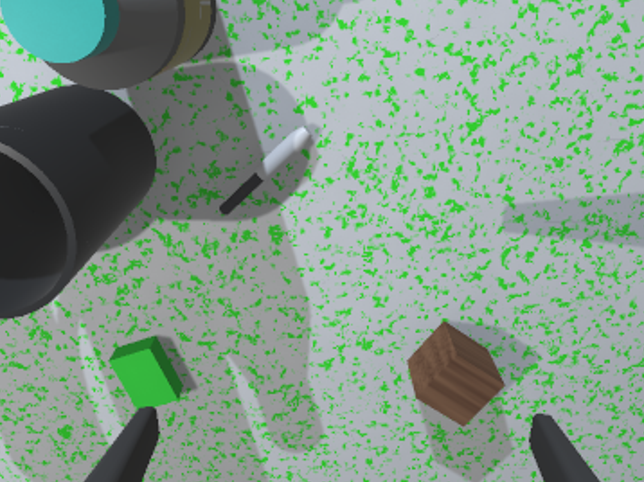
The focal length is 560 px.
For the plug at column 268, row 166 versus the block at column 146, row 373, closer to the camera is the plug.
Comparing the bottle at column 107, row 2 with the cube at column 454, row 374, the object at greater depth is the cube.
In camera coordinates, pixel column 187, row 288 has a depth of 13 in.
The estimated depth of pixel column 306, row 38 from the camera is 11 in.
